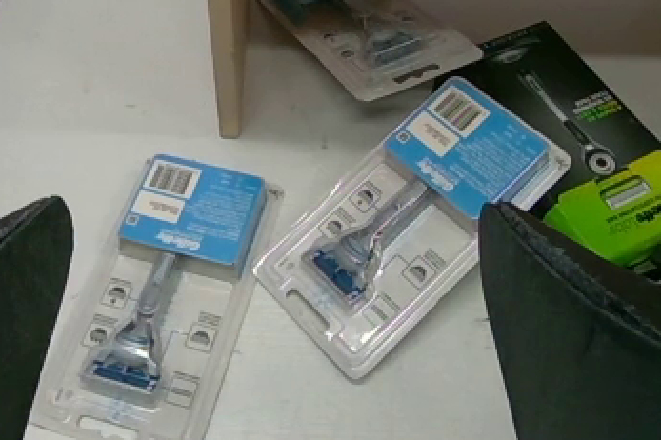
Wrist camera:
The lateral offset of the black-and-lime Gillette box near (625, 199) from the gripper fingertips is 20.6 centimeters right.
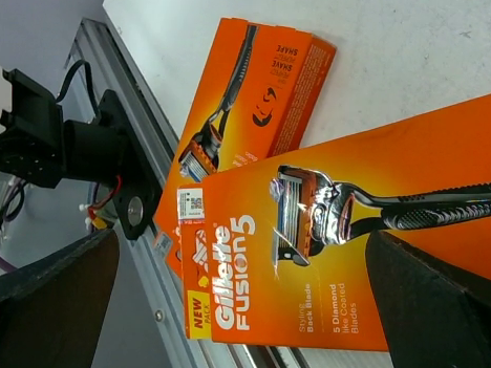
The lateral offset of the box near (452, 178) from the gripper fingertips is 8.9 centimeters right.
